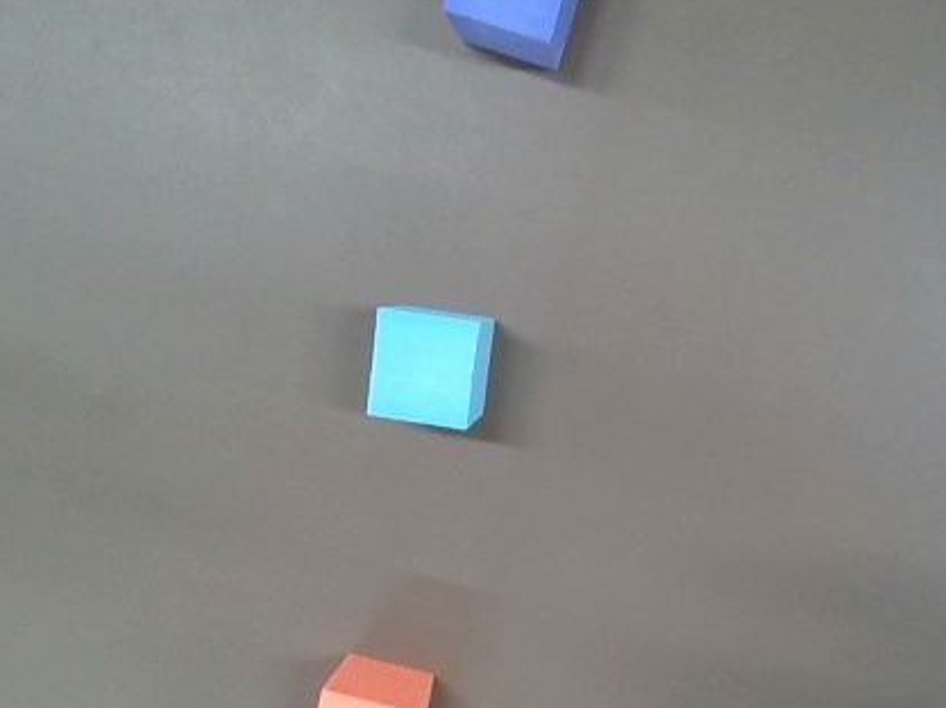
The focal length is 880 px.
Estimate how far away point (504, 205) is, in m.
0.527
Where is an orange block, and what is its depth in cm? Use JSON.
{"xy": [375, 700], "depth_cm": 54.4}
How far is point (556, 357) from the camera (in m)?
0.542
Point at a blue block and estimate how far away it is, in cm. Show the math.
Location: (432, 352)
Edges: (423, 423), (437, 312)
Apparent size = sqrt((437 - 423)**2 + (423 - 312)**2) = 112 px
Actual size ~ 6.2 cm
Distance from the camera = focal length * actual size / apparent size = 880 * 6.2 / 112 = 48.7 cm
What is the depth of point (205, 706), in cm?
60.8
